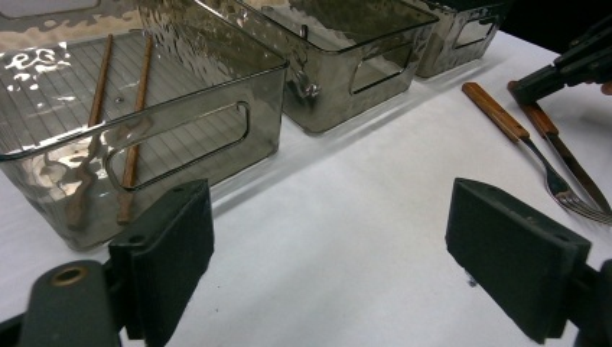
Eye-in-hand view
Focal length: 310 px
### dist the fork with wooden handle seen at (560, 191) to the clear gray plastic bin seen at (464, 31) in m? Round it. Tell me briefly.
About 0.20 m apart.

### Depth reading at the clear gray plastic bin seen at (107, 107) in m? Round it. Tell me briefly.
Roughly 0.26 m from the viewpoint.

